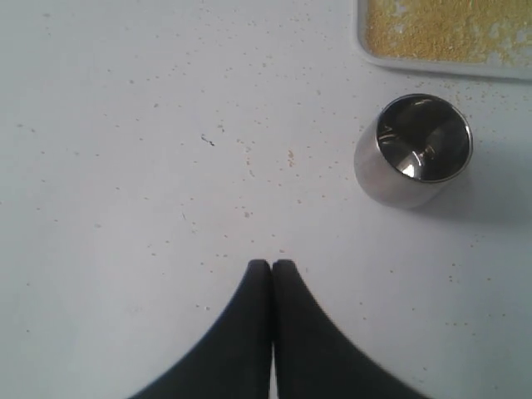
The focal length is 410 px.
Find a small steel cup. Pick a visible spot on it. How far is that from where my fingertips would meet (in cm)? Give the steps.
Where the fingertips would meet: pixel (270, 290), depth ≈ 12.0 cm
Small steel cup: pixel (414, 149), depth ≈ 34.2 cm
Ahead = object depth − fingertip depth = 34.2 − 12.0 = 22.2 cm
Right of the fingertips ≈ 12.3 cm
Down from the fingertips ≈ -5.8 cm
Distance = √(ahead² + right² + down²) = √(22.2² + 12.3² + (-5.8)²) = 26.0 cm
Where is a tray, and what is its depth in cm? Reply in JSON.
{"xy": [521, 72], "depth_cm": 37.5}
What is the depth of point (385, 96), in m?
0.37
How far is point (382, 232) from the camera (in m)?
0.33
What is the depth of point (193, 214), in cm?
33.4
